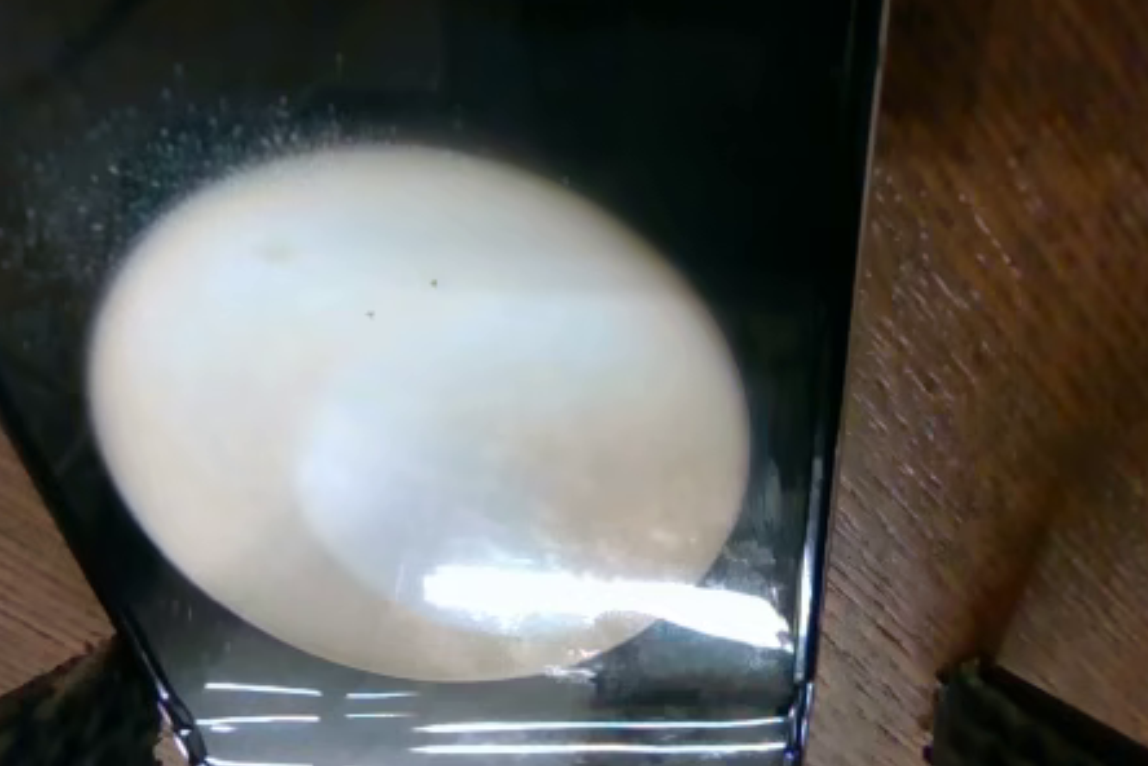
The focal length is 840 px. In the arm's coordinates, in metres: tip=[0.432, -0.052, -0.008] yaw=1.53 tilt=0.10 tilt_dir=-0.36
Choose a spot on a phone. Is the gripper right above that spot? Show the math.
Phone: pixel (58, 76)
Spot straight below the gripper: (554, 703)
Gap right in the picture ≈ -0.037 m
Gap up in the picture ≈ 0.067 m
Picture right, in the arm's axes = (cos(yaw), sin(yaw)) = (cos(1.53), sin(1.53)) = (0.041, 0.999)
Picture up, in the arm's axes = (-sin(yaw), cos(yaw)) = (-0.999, 0.041)
Move = gap right × picture right + gap up × picture up = -0.037 × (0.041, 0.999) + 0.067 × (-0.999, 0.041) = (-0.068, -0.034) m
Target = tip + move = (0.432, -0.052) + (-0.068, -0.034) = (0.364, -0.086) m
Length of the move = √((-0.068)² + (-0.034)²) = 0.076 m
Lined up (within 0.02 m)? 0.076 ≥ 0.02, so no
